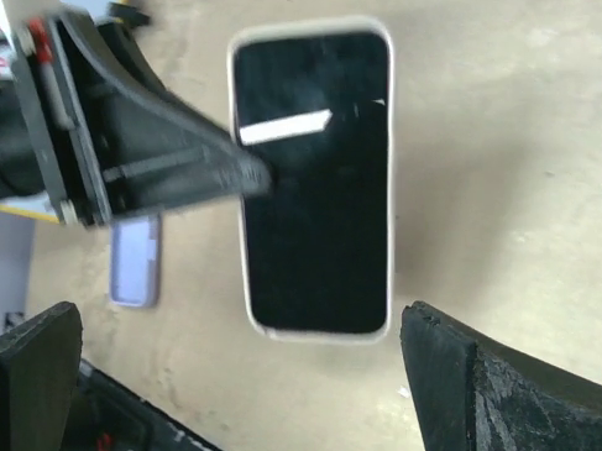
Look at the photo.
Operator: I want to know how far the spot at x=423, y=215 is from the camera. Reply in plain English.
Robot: Somewhere near 0.313 m.
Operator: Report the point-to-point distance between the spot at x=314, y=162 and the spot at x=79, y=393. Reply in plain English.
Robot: I get 0.400 m.
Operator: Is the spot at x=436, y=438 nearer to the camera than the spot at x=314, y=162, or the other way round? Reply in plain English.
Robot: The spot at x=436, y=438 is nearer.
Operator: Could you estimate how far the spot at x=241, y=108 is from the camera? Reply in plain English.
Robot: It's about 0.251 m away.
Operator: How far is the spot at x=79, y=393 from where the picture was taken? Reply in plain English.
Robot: Close to 0.513 m.
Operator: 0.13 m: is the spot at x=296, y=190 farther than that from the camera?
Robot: yes
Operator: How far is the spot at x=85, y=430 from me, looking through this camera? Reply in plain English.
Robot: Estimated at 0.490 m.
